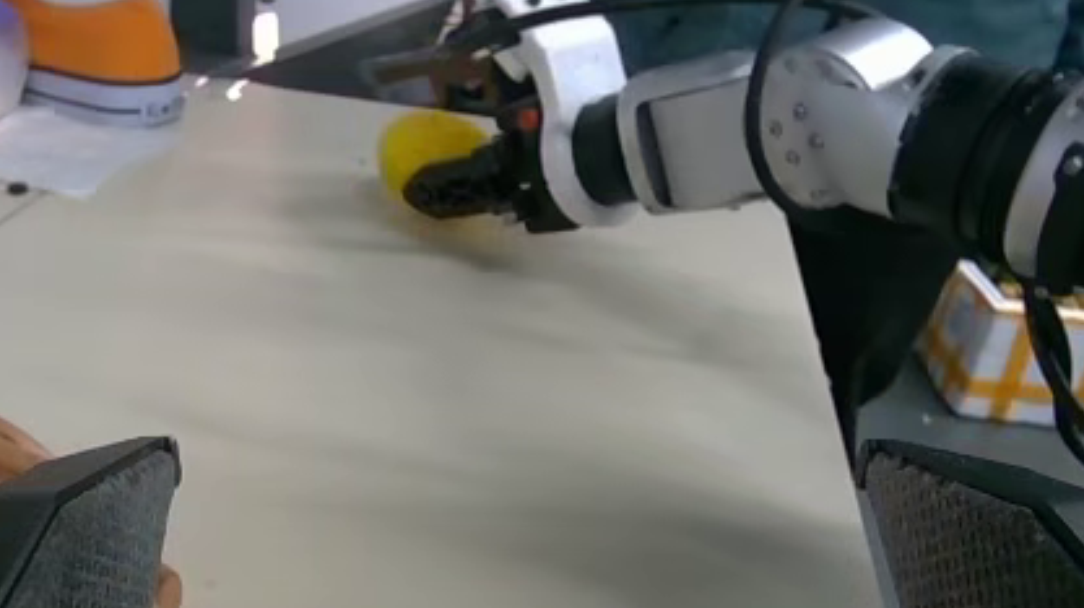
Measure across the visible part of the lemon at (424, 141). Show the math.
Physical size ≈ 5.1 cm
Edge pixels: (379, 173), (460, 117)
Apparent size = √((460 − 379)² + (173 − 117)²) = 98 px
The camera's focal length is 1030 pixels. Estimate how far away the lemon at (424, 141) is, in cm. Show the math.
Depth = focal length × physical size / apparent size = 1030 × 5.1 / 98 = 53.6 cm
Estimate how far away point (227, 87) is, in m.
0.742
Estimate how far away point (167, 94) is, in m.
0.635
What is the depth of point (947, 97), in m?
0.328
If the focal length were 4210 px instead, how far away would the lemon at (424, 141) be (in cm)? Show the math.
Depth = focal length × physical size / apparent size = 4210 × 5.1 / 98 = 219.1 cm
